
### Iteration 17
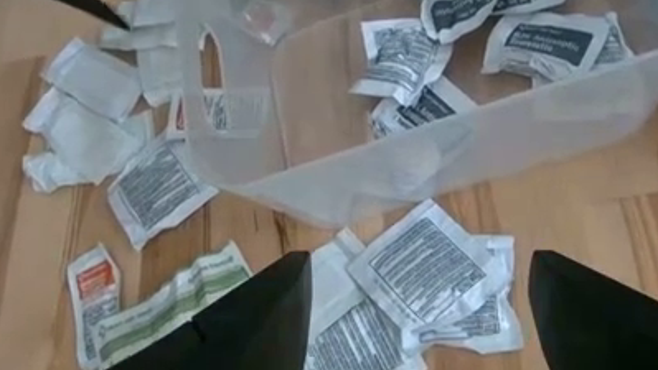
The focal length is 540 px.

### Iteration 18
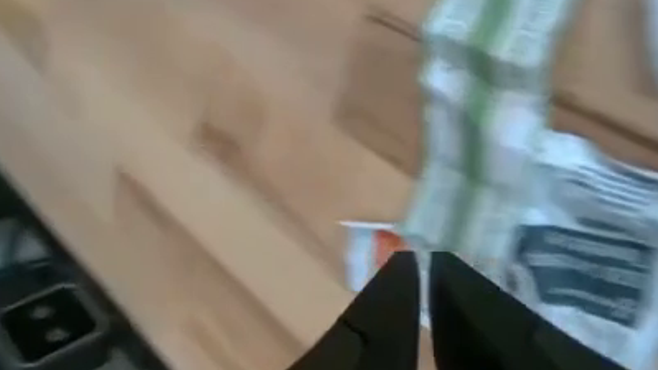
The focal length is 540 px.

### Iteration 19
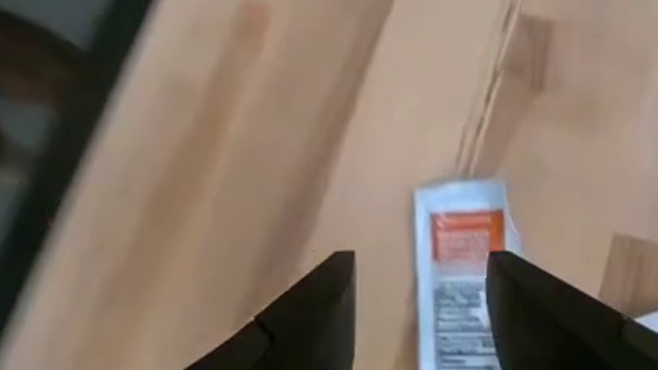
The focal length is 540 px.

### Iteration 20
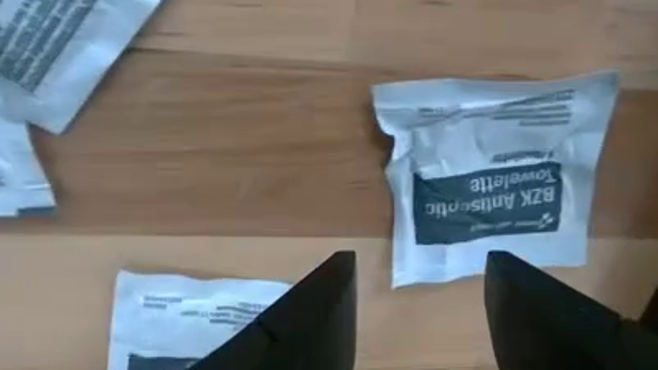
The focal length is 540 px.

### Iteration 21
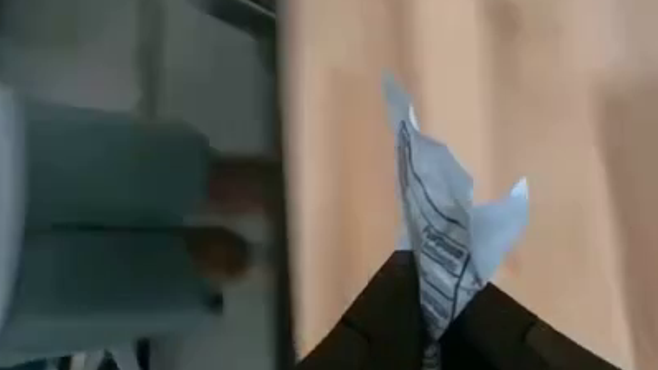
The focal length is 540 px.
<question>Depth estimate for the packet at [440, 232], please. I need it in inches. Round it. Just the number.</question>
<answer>4</answer>
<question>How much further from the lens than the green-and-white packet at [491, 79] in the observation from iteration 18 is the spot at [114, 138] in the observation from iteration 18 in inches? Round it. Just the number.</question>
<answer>6</answer>
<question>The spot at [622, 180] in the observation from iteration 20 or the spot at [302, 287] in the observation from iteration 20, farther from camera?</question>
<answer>spot at [622, 180] in the observation from iteration 20</answer>
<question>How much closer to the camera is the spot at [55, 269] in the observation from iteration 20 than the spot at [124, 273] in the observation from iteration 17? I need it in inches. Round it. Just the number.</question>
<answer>6</answer>
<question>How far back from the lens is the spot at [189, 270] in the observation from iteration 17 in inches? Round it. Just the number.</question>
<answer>11</answer>
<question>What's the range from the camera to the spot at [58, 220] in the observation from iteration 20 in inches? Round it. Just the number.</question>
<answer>5</answer>
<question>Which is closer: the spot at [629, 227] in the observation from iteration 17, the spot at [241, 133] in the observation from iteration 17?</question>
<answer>spot at [629, 227] in the observation from iteration 17</answer>
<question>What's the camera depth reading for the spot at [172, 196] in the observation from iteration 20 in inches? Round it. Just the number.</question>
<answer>5</answer>
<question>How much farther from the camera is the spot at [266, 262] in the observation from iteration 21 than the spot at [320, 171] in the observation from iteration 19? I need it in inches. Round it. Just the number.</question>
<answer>6</answer>
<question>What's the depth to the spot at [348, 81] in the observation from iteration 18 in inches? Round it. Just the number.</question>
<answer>6</answer>
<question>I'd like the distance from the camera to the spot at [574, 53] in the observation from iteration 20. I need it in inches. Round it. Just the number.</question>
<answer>4</answer>
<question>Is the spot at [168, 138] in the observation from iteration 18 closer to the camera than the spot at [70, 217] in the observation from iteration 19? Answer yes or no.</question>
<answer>no</answer>
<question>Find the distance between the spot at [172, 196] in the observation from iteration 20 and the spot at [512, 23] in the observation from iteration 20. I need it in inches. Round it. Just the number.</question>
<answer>3</answer>
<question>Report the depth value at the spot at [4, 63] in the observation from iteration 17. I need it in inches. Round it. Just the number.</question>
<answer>15</answer>
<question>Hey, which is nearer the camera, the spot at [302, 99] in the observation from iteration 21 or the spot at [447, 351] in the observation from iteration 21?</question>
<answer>spot at [447, 351] in the observation from iteration 21</answer>
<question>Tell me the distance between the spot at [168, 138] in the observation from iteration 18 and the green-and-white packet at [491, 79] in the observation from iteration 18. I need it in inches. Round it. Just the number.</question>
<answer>6</answer>
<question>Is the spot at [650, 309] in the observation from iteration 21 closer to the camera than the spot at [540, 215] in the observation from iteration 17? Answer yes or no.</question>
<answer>yes</answer>
